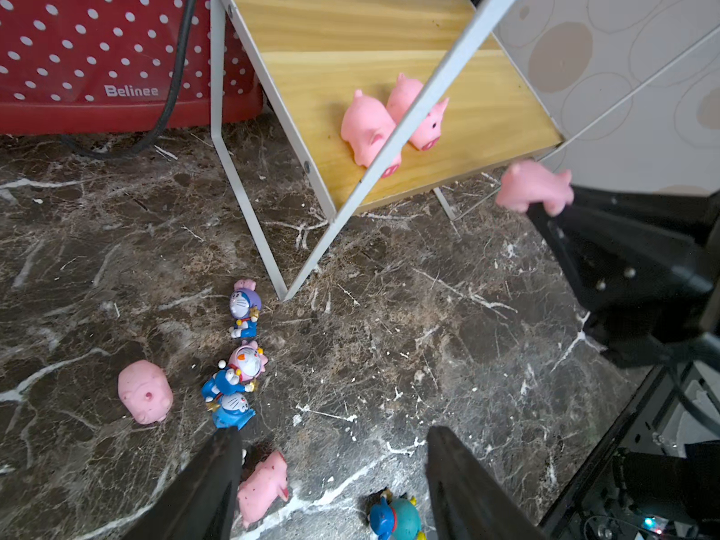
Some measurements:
Which horizontal direction in the frame leads the small glossy pink plastic pig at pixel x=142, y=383 to the blue figurine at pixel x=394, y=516? Format: JSON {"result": "right"}
In the image, to move the blue figurine to the small glossy pink plastic pig, is the direction down or up? Format: JSON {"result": "up"}
Would the fingertips overshoot the level of the blue figurine were the gripper moved 3 cm forward along its axis? Format: JSON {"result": false}
